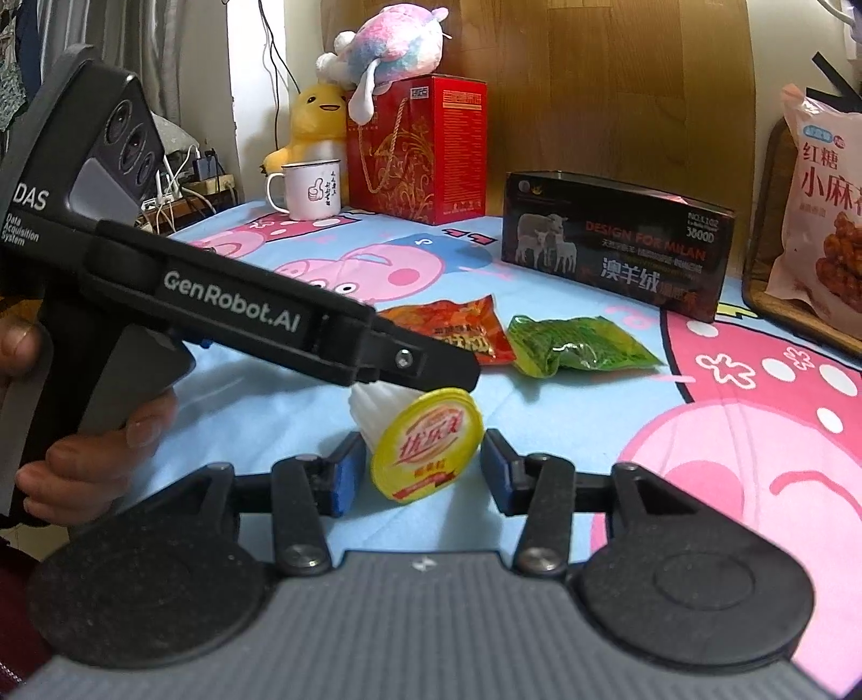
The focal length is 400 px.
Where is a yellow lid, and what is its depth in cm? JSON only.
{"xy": [425, 443], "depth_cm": 12.3}
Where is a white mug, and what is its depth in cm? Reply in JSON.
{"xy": [309, 189], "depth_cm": 52.5}
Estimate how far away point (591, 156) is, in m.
0.439
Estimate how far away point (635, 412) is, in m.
0.173
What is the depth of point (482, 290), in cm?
30.3
